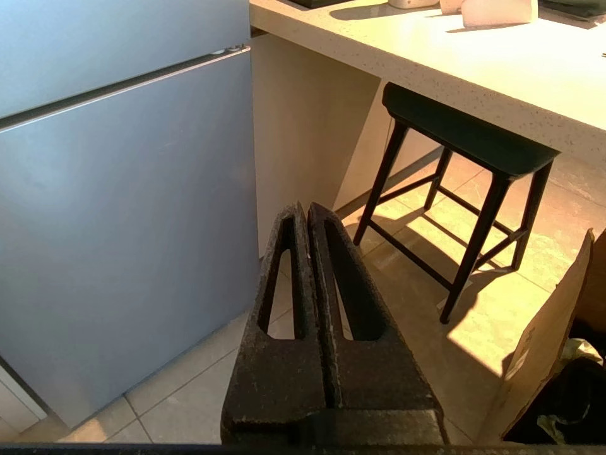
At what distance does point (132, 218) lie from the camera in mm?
750

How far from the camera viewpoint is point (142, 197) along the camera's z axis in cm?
74.2

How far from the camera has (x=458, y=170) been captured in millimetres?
1791

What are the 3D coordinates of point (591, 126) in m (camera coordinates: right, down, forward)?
(0.303, -0.107, 0.456)

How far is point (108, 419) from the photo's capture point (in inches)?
39.23

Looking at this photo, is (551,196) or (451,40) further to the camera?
(551,196)

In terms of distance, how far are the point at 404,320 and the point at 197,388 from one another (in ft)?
2.06

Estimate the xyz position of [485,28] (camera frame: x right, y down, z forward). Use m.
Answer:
(0.289, -0.317, 0.673)

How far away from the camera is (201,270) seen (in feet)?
3.19

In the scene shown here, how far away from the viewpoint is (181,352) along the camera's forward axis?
1104mm

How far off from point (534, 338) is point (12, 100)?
1.17 m

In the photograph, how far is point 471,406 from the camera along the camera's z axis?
42.76 inches

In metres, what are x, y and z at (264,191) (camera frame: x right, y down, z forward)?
(-0.108, -0.098, 1.112)

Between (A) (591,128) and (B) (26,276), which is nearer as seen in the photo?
(A) (591,128)

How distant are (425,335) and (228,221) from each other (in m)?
0.68

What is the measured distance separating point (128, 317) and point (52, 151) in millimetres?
434

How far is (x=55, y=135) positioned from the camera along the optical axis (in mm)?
577

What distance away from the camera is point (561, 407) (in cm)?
98.5

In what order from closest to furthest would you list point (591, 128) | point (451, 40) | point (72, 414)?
point (591, 128) → point (451, 40) → point (72, 414)

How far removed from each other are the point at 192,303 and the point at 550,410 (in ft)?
2.89

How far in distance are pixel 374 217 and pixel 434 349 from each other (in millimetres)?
546

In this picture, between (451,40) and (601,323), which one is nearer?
(451,40)

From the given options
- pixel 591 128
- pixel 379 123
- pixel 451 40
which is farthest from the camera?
pixel 379 123
